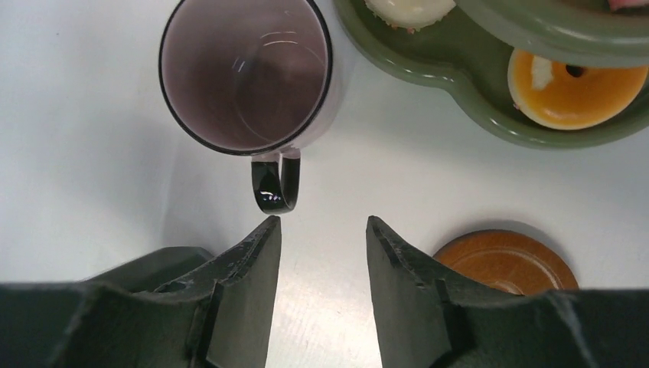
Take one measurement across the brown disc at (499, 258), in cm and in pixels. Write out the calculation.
Physical span: about 9.0 cm
Endpoints: (448, 244), (576, 280)
Apparent span = sqrt((576 - 448)^2 + (280 - 244)^2) = 133 px
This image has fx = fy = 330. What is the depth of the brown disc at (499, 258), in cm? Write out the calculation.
Distance from the camera = focal length * physical span / apparent span = 330 * 9.0 / 133 = 22.3 cm
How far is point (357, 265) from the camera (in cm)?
25.4
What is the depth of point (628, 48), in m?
0.101
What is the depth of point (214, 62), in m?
0.212
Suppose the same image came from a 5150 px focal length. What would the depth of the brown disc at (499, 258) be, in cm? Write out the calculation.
Distance from the camera = focal length * physical span / apparent span = 5150 * 9.0 / 133 = 348.5 cm
